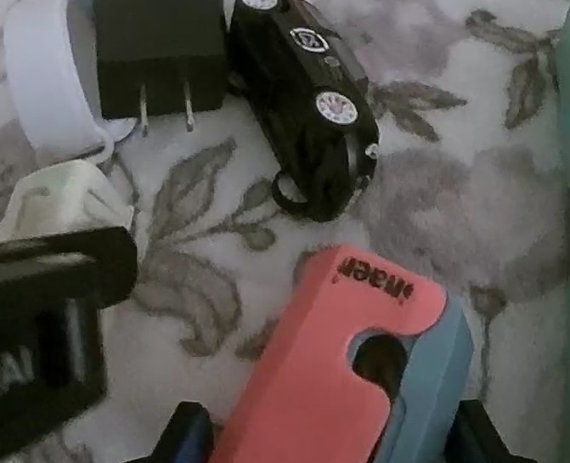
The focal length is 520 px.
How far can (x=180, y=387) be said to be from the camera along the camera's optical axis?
0.129 m

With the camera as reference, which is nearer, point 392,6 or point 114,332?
point 114,332

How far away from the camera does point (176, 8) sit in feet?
0.467

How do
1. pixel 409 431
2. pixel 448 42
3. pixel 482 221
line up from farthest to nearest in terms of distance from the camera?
pixel 448 42, pixel 482 221, pixel 409 431

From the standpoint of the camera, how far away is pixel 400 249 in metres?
0.135

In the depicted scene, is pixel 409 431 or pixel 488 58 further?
pixel 488 58

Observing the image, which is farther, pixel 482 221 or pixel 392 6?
pixel 392 6

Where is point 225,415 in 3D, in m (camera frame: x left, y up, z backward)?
(0.015, -0.046, -0.125)

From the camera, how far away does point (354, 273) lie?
0.113 m

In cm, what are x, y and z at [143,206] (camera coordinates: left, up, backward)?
(4.2, 0.8, -15.1)

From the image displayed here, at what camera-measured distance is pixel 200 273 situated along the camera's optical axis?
0.461ft

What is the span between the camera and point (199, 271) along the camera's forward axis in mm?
141

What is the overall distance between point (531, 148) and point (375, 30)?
0.065 meters

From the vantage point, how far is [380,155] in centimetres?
14.7

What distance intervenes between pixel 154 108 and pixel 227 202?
36 mm

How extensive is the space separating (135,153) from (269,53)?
0.182 feet

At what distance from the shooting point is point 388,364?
107 mm

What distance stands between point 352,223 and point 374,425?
2.29 inches

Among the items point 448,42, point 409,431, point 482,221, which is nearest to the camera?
point 409,431

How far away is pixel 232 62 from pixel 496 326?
0.104m

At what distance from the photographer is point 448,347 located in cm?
10.6

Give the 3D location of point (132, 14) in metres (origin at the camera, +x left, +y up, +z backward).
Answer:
(0.045, 0.064, -0.139)

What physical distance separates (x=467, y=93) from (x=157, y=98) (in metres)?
0.092
